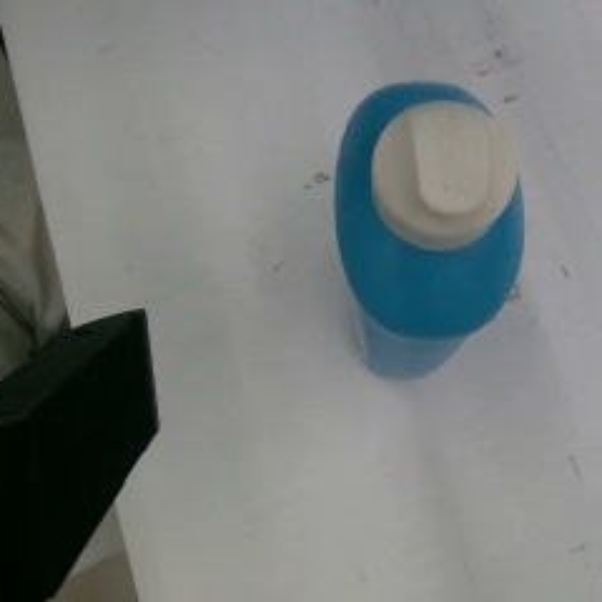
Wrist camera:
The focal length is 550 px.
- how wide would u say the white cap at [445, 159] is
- Roughly 3.2 centimetres.
